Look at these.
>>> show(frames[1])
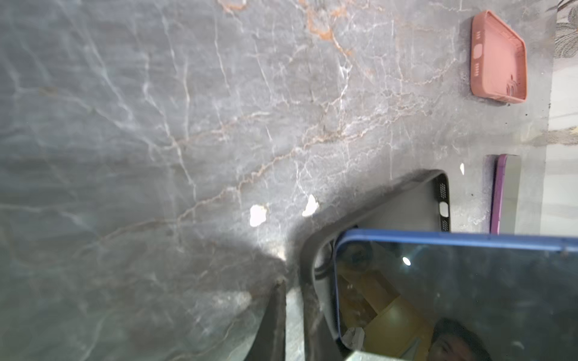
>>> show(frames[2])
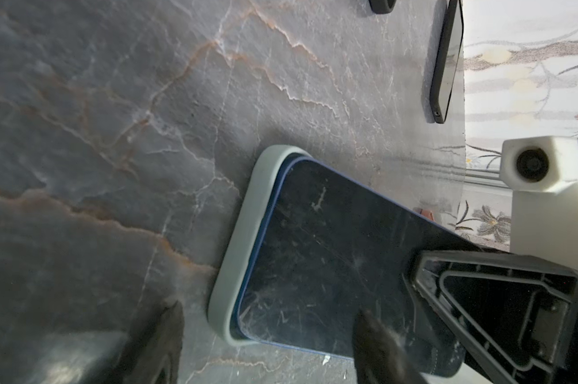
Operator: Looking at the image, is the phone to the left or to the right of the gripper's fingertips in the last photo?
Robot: Right
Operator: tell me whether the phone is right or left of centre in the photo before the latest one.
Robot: Right
